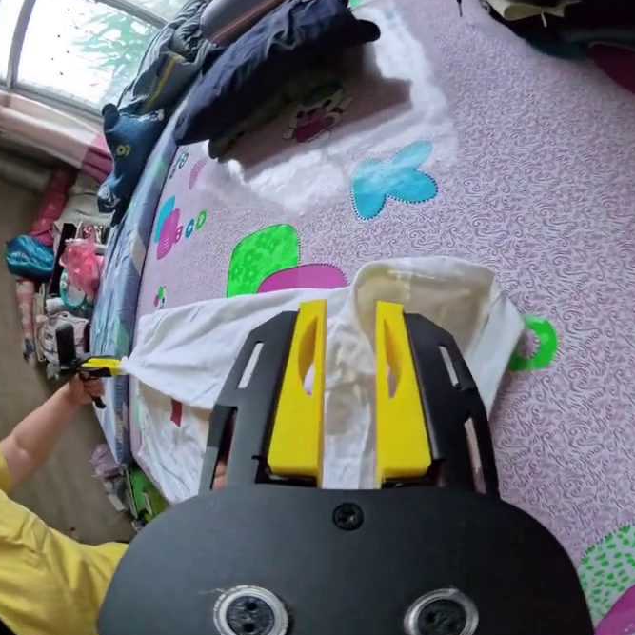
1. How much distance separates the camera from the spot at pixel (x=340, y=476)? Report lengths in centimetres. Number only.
22.7
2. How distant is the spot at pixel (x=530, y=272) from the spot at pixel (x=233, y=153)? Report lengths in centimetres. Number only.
54.6
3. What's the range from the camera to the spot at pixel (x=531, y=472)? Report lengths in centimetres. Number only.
13.9
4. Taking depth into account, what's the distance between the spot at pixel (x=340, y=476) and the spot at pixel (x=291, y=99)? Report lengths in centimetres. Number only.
52.5
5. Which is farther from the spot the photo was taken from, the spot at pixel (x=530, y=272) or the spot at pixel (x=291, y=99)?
spot at pixel (x=291, y=99)
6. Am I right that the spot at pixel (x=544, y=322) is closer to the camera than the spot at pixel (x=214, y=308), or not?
yes
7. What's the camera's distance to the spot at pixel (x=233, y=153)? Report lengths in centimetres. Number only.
47.3
